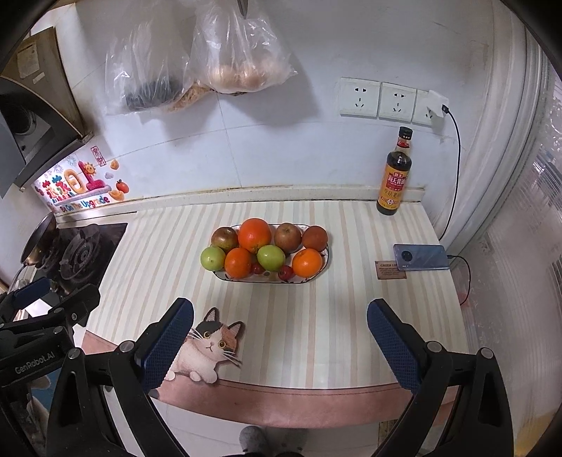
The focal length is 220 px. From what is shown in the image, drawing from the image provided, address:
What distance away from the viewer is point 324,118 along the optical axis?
0.42 metres

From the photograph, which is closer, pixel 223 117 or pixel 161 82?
pixel 161 82

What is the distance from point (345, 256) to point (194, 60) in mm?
524

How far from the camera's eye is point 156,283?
0.49 meters

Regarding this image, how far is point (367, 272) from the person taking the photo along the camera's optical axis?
0.45 m

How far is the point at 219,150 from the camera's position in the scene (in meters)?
0.51

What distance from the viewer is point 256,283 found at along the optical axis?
18.37 inches

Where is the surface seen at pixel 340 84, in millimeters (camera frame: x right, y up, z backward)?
(124, 316, -350)

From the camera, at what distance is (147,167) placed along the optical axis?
21.42 inches

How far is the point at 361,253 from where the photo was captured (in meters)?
0.48

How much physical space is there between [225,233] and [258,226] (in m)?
0.08

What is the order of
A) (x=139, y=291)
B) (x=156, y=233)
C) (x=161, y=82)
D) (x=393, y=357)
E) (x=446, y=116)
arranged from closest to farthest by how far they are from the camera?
1. (x=393, y=357)
2. (x=161, y=82)
3. (x=446, y=116)
4. (x=139, y=291)
5. (x=156, y=233)

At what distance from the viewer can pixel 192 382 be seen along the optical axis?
1.103ft

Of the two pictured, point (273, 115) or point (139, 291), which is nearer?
point (273, 115)

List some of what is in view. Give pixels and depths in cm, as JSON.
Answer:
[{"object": "striped worktop", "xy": [316, 334], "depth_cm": 38.4}]

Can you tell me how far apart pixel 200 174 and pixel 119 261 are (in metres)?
0.37

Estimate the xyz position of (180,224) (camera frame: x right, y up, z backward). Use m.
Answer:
(-0.301, 0.044, -0.605)

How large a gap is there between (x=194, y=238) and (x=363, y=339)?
48.5 centimetres
